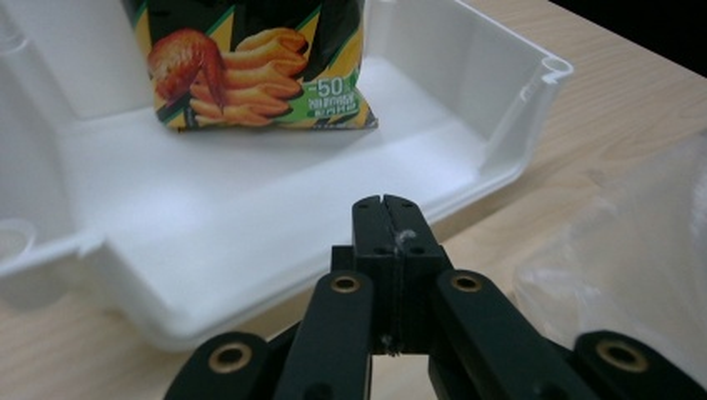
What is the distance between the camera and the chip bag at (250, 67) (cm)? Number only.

20.7

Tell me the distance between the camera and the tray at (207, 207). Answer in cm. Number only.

21.3

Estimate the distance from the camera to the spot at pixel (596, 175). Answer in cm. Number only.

28.0

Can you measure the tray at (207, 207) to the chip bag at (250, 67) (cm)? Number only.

8.5

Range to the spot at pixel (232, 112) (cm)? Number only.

22.6

